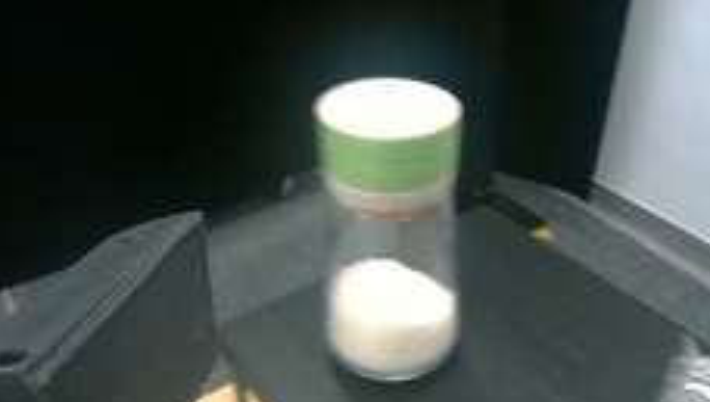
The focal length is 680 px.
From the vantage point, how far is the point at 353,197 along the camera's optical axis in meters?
0.284

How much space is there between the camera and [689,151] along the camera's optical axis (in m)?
1.712

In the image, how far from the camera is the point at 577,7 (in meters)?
1.424

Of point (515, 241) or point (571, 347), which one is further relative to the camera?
point (515, 241)

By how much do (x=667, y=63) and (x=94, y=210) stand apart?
1404mm

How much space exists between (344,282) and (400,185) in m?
0.064

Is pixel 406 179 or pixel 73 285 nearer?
pixel 73 285

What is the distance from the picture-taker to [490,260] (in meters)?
0.413

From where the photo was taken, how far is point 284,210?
201.4 centimetres

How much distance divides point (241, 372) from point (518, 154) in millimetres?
1393

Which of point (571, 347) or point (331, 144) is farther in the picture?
point (571, 347)

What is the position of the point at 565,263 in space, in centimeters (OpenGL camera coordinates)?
(13.0, -3.9, -40.5)

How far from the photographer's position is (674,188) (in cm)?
178.5

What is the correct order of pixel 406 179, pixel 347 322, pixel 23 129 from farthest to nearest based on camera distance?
pixel 23 129 → pixel 347 322 → pixel 406 179

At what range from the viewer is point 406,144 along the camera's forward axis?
0.265 metres

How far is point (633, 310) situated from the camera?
14.28 inches

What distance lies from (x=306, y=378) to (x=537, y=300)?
13.5cm

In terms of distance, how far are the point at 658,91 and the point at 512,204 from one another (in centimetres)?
54.8

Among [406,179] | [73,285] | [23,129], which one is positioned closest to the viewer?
[73,285]

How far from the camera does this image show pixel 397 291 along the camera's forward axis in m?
0.306

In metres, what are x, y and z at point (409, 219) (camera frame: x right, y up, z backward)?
(0.024, -0.008, -0.287)

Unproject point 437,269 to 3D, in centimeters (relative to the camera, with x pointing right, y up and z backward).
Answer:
(3.9, -3.1, -31.0)

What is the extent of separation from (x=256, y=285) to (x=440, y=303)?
1.441 m
